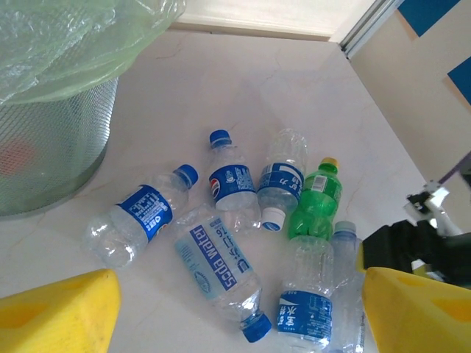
[request] The gripper's maximum opening is 9 centimeters. Is the white-capped bottle at pixel column 282, row 179 narrow enough to go between the fingers? Answer yes or no.
[reply] Yes
[request] How far should the blue label at pixel column 146, row 205 move left/right, up/down and forward/back, in the camera's frame, to reach where the smooth label at pixel column 305, row 314 is?
[reply] Right by 17.4 centimeters, then down by 12.5 centimeters, then forward by 1.6 centimeters
[request] From what you can see, is the smooth label at pixel column 305, row 314 too wide to fit between fingers opened to 10 centimeters? Answer yes or no.
[reply] No
[request] Against the white-capped bottle at pixel column 282, row 179, is the blue label at pixel column 146, row 205 positioned right or left in this shot?
[reply] Left
[request] If the robot picked up the white-capped bottle at pixel column 282, row 179 and carried it over to the smooth label at pixel column 305, row 314, would it move up or down in the image?
[reply] Down
